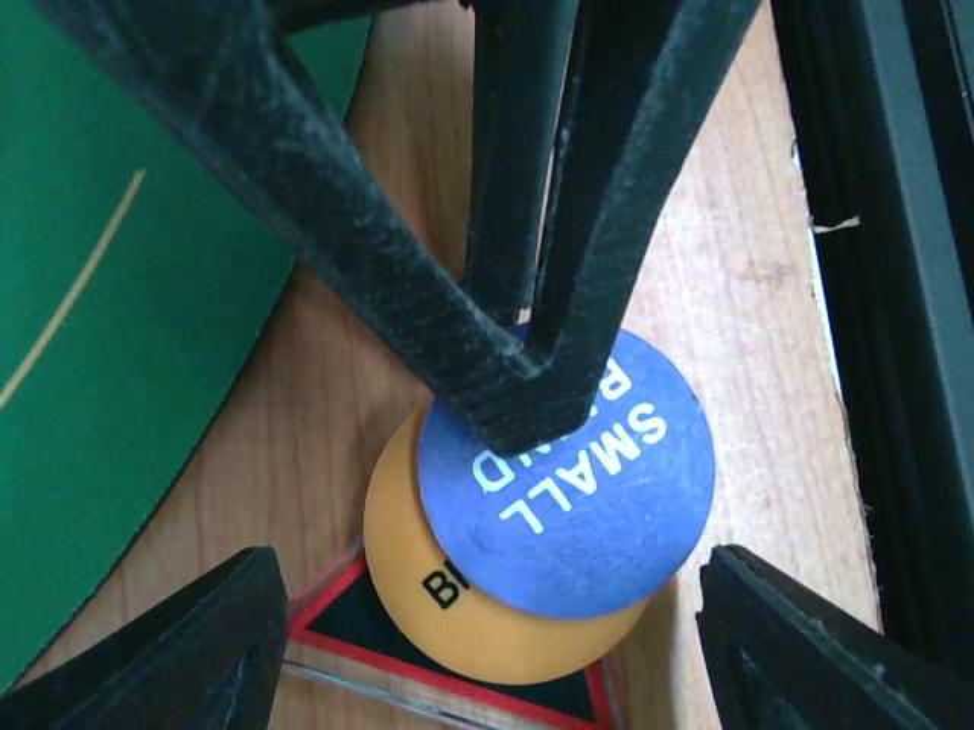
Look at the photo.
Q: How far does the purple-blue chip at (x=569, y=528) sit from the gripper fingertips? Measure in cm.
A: roughly 1.6 cm
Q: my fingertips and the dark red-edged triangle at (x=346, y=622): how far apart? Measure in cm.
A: 2.8 cm, roughly.
